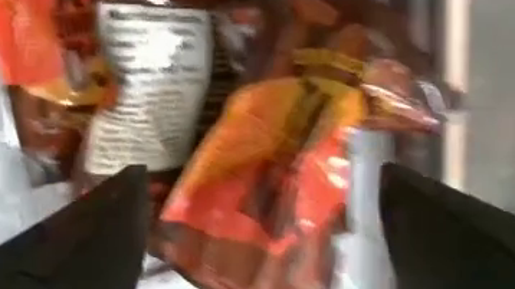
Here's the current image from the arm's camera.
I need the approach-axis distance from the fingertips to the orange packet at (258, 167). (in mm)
39
